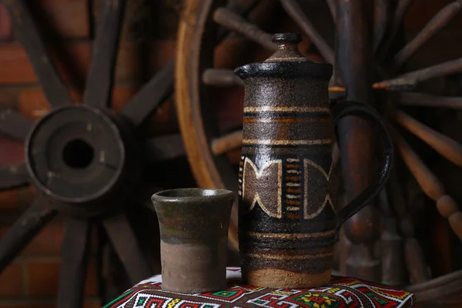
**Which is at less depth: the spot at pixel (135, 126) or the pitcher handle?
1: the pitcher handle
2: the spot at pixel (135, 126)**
1

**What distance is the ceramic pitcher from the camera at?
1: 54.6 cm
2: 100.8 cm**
2

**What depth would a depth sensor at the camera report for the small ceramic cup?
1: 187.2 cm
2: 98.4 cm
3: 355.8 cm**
2

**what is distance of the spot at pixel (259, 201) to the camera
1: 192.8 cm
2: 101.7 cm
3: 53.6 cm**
2

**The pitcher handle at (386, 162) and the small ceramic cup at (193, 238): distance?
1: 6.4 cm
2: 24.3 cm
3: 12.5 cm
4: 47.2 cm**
2

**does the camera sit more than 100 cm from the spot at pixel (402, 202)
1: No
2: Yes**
2

